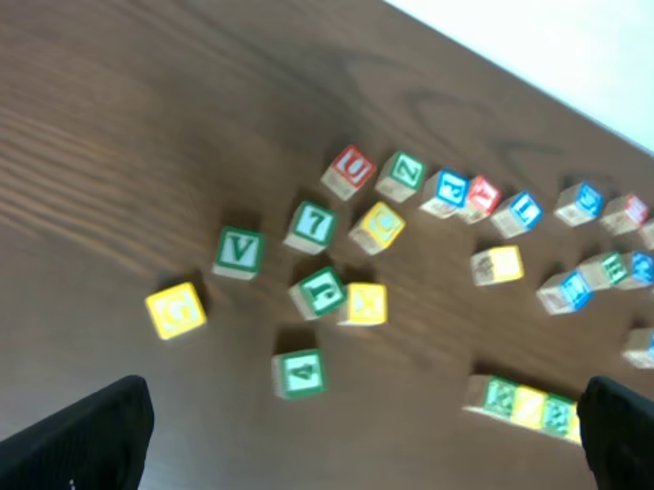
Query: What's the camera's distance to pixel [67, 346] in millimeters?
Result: Somewhere near 310 millimetres.
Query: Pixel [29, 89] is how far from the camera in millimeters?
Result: Maybe 344 millimetres.
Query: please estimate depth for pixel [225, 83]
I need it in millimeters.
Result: Maybe 390 millimetres.
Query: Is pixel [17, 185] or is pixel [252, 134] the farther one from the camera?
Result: Pixel [252, 134] sits farther back.
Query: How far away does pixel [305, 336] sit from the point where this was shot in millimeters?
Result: It's roughly 357 millimetres from the lens.
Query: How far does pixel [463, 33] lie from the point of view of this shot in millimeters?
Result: Looks like 470 millimetres.
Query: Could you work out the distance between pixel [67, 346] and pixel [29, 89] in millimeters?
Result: It's about 193 millimetres.
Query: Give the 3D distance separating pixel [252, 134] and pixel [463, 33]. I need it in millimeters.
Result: roughly 266 millimetres
